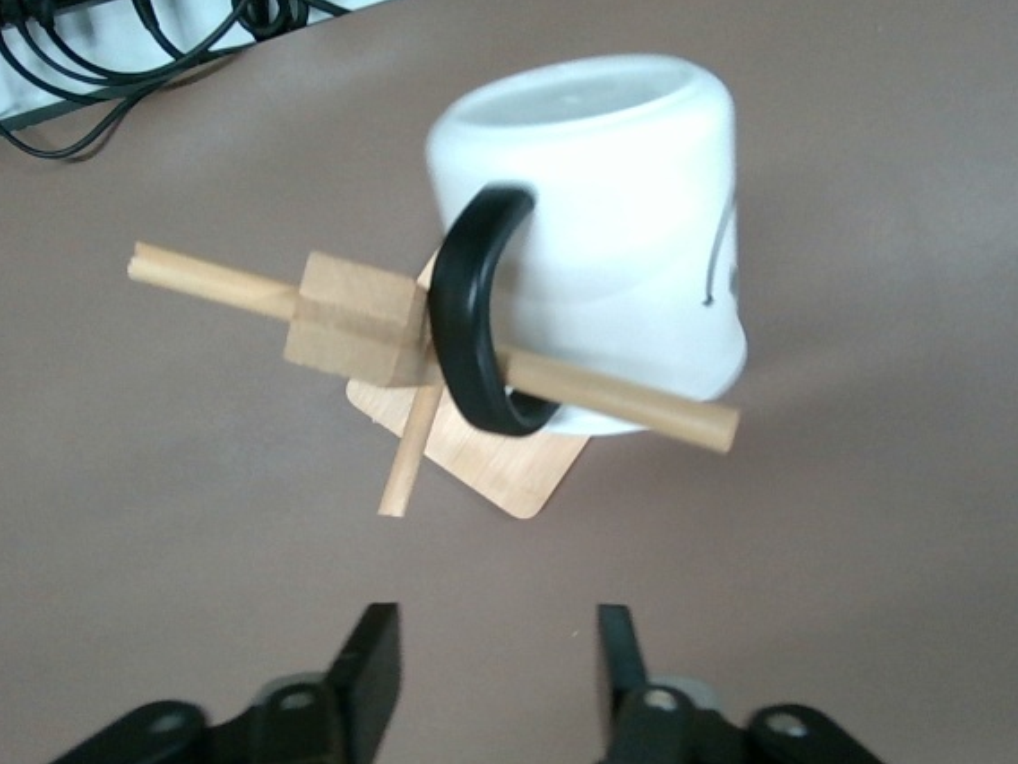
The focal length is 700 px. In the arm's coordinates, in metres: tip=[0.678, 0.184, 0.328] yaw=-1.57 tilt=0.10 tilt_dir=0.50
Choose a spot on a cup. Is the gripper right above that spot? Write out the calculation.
Cup: pixel (588, 216)
Spot straight below the gripper: (547, 489)
Error right in the image ≈ 0.024 m
Error up in the image ≈ 0.106 m
Image right, in the arm's axes = (cos(yaw), sin(yaw)) = (cos(-1.57), sin(-1.57)) = (0.001, -1.000)
Image up, in the arm's axes = (-sin(yaw), cos(yaw)) = (1.000, 0.001)
Move = error right × image right + error up × image up = 0.024 × (0.001, -1.000) + 0.106 × (1.000, 0.001) = (0.106, -0.024) m
New position = tip + move = (0.678, 0.184) + (0.106, -0.024) = (0.784, 0.160) m
Distance to move = √(0.106² + (-0.024)²) = 0.109 m
Lined up (within 0.02 m)? 0.109 ≥ 0.02, so no
